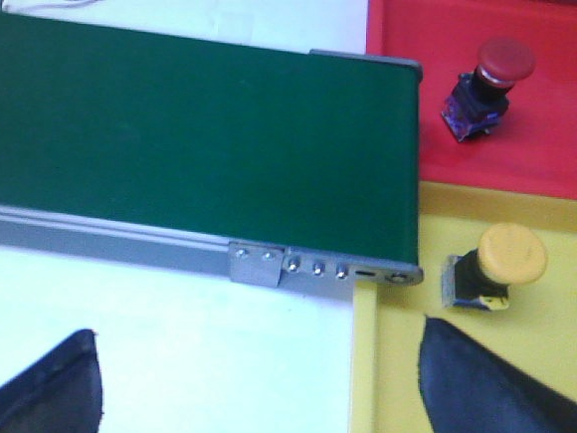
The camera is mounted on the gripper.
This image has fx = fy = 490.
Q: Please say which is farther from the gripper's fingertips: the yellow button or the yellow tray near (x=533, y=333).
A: yellow tray
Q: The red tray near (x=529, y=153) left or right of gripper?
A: right
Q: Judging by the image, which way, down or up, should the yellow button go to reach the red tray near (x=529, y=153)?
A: up
